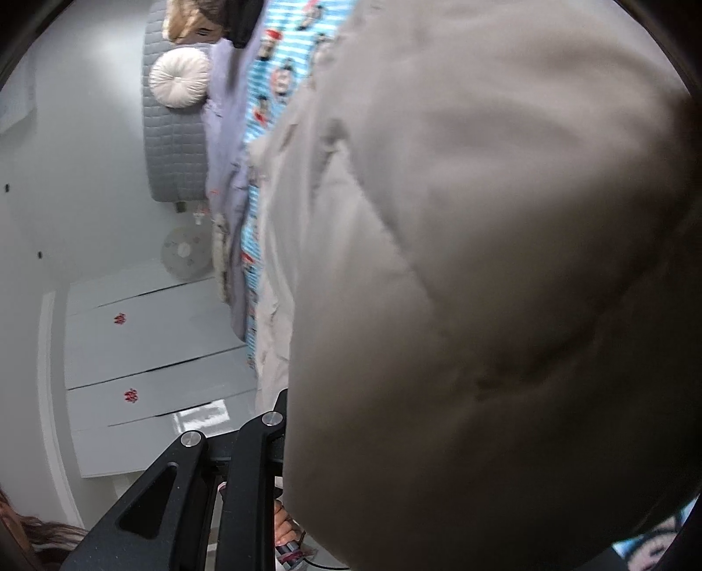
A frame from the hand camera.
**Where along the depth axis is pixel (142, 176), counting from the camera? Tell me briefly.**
Pixel (142, 176) appears at a camera distance of 133.1 centimetres.

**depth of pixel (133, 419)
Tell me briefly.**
Pixel (133, 419) is at a depth of 141.5 centimetres.

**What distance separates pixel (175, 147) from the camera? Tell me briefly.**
Pixel (175, 147) lies at roughly 118.8 centimetres from the camera.

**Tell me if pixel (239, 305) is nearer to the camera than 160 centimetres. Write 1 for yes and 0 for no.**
1

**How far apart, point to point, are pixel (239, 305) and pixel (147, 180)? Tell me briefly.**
The 3D distance between pixel (239, 305) and pixel (147, 180) comes to 131.4 centimetres.

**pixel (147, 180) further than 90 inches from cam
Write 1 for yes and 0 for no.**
0

